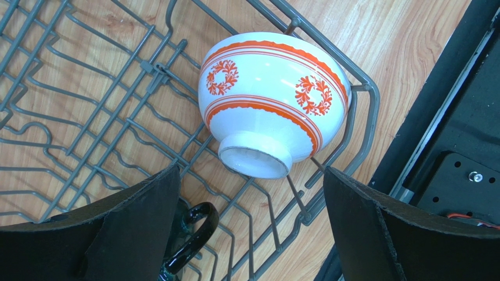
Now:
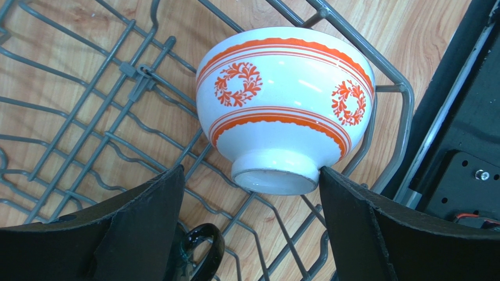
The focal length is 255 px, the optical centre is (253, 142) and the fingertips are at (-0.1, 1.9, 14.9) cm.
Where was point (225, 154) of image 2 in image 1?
[215, 136]
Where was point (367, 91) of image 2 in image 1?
[334, 87]
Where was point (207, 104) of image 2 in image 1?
[201, 96]
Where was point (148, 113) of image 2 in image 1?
[162, 104]
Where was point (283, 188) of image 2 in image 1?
[261, 169]
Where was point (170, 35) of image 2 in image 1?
[182, 38]
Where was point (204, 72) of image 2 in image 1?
[202, 69]
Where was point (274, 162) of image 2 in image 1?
[248, 142]
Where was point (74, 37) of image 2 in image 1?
[105, 40]
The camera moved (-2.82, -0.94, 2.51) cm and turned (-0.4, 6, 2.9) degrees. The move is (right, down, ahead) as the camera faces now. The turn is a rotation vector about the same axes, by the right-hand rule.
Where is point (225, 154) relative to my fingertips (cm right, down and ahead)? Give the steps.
In image 1: (215, 136)
Lens distortion: small
Corrected for the turn = (215, 136) rotated by (0.4, -6, -2.9) degrees = (187, 137)
Disparity in x = 187 - 225 = -38 px
Pixels from centre = 187 - 253 = -66 px
Depth = (focal length * move right - pixels from centre * move ahead) / disparity = (255 * (-2.82) - (-66) * 2.51) / (-38) = (-719.1 - (-165.66)) / (-38) = -553.44 / (-38) = 14.6 cm
Right of the camera = (x - centre x) * depth / focal length = (225 - 253) * 14.6 / 255 = -1.6 cm
Down from the camera = (y - centre y) * depth / focal length = (154 - 142) * 14.6 / 255 = 0.7 cm
Offset = (right, down, depth) - fingertips = (-1.6, 0.7, 14.6) - (-0.1, 1.9, 14.9) = (-1.5, -1.2, -0.3) cm
Between the fingers? maybe
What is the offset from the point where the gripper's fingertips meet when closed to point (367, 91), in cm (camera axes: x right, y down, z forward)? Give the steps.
In image 1: (334, 87)
Lens distortion: small
Corrected for the turn = (334, 87) rotated by (0.4, -6, -2.9) degrees = (303, 83)
Disparity in x = 303 - 367 = -64 px
Pixels from centre = 303 - 253 = 50 px
Depth = (focal length * move right - pixels from centre * move ahead) / disparity = (255 * (-2.82) - 50 * 2.51) / (-64) = (-719.1 - 125.5) / (-64) = -844.6 / (-64) = 13.2 cm
Right of the camera = (x - centre x) * depth / focal length = (367 - 253) * 13.2 / 255 = 5.9 cm
Down from the camera = (y - centre y) * depth / focal length = (91 - 142) * 13.2 / 255 = -2.6 cm
Offset = (right, down, depth) - fingertips = (5.9, -2.6, 13.2) - (-0.1, 1.9, 14.9) = (6.0, -4.5, -1.7) cm
Between the fingers? no
